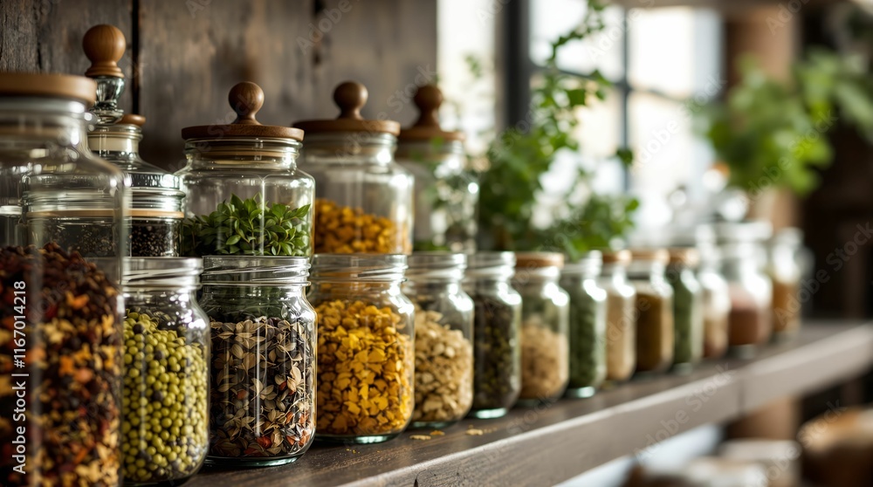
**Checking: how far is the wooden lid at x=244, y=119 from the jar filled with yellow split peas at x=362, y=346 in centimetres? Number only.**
17.5

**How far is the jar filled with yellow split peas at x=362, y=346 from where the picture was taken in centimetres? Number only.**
97.1

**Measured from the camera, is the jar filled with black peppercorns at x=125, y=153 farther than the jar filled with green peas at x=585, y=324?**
Nope

